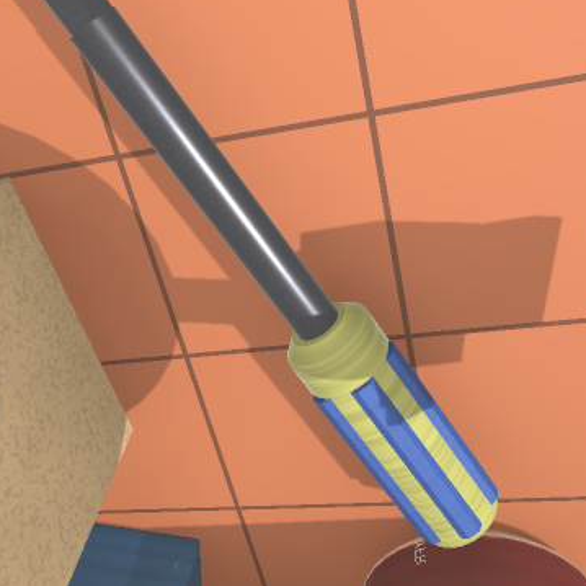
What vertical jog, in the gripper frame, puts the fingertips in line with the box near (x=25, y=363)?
down: 1.7 centimeters
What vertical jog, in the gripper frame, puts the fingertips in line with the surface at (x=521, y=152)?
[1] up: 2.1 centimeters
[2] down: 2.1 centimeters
1
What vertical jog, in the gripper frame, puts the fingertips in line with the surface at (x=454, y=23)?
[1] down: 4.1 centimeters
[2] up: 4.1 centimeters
2
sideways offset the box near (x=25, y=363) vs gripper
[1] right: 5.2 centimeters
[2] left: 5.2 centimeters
2
